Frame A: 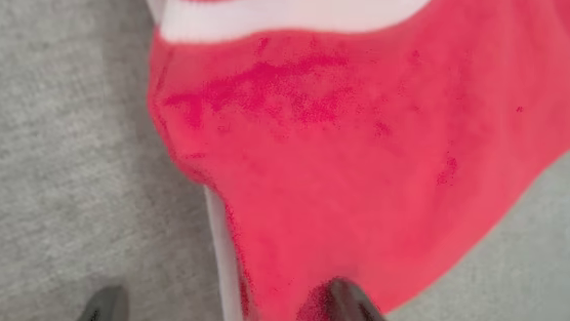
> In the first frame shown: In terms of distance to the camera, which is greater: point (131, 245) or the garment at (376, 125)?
The garment at (376, 125).
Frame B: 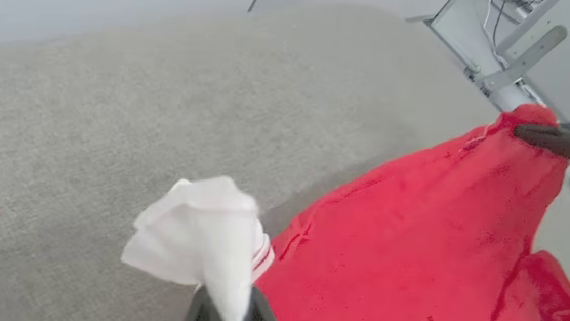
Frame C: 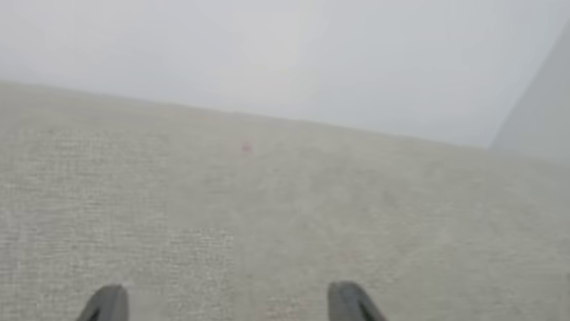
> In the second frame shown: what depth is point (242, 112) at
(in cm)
38.8 cm.
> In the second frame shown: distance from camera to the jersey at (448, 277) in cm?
34.8 cm.
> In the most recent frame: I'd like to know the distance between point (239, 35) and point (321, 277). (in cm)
38.4 cm.
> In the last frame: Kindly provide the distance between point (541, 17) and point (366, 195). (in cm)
53.1 cm.
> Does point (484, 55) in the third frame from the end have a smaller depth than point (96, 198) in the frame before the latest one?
Yes.
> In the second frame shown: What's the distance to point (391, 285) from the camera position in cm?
31.4 cm.
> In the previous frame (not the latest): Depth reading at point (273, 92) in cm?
42.2 cm.
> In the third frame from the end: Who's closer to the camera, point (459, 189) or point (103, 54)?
Point (103, 54).
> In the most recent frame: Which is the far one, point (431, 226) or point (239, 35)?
Point (239, 35).
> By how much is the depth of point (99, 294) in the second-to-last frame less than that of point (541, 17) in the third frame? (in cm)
49.1 cm.
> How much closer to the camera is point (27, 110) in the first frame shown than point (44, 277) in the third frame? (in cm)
8.6 cm.
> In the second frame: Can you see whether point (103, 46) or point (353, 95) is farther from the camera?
Point (353, 95).
